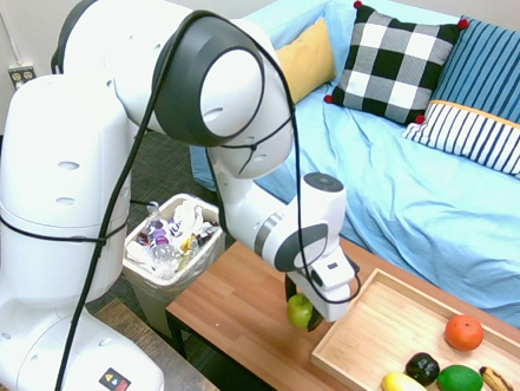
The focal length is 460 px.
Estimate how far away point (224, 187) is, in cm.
69.9
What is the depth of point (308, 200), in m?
0.732
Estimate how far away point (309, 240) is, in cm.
70.9
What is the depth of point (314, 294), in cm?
86.6
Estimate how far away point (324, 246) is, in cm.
74.6
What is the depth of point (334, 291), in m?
0.811
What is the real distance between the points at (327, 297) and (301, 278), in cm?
9.5
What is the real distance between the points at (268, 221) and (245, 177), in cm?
16.2
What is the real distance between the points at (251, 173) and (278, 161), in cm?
3.8
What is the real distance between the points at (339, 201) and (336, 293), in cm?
16.9
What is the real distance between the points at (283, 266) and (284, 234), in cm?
5.1
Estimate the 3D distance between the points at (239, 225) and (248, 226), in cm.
1.6
